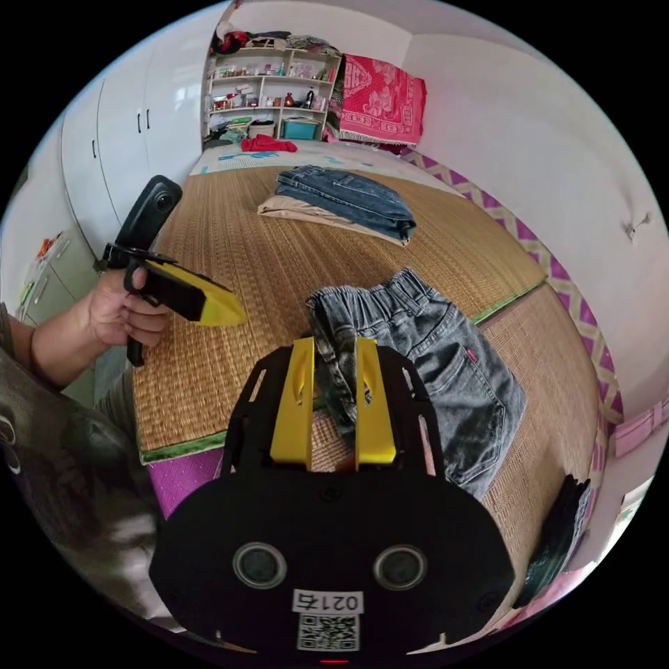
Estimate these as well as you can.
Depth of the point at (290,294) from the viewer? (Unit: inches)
22.2

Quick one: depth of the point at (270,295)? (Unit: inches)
21.6

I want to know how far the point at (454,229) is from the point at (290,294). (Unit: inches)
51.6

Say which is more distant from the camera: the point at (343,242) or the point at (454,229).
point at (454,229)

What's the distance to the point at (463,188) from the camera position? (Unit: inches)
75.8

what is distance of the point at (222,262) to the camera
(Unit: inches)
22.8

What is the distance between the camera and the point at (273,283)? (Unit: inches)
22.5

